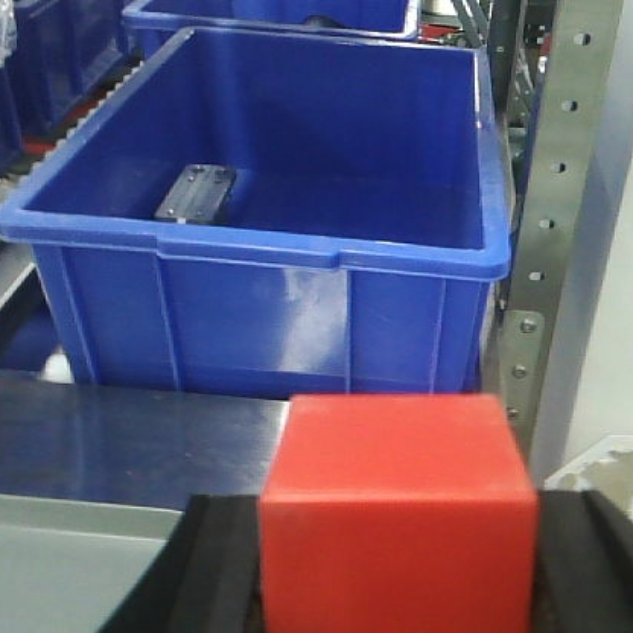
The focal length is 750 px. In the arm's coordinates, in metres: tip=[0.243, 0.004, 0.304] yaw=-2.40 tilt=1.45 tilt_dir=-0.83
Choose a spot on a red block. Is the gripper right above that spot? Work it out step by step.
Red block: at (400, 516)
Going straight down, the gripper lands at: (392, 529)
Offset right in the image ≈ 0.000 m
Offset up in the image ≈ -0.023 m
Image right, in the arm's axes = (cos(yaw), sin(yaw)) = (cos(-2.40), sin(-2.40)) = (-0.737, -0.675)
Image up, in the arm's axes = (-sin(yaw), cos(yaw)) = (0.675, -0.737)
Move = offset right × image right + offset up × image up = 0.000 × (-0.737, -0.675) + (-0.023) × (0.675, -0.737) = (-0.016, 0.017) m
New position = tip + move = (0.243, 0.004) + (-0.016, 0.017) = (0.227, 0.021) m
Length of the move = √((-0.016)² + 0.017²) = 0.023 m
Lined up (within 0.02 m)? 0.023 ≥ 0.02, so no
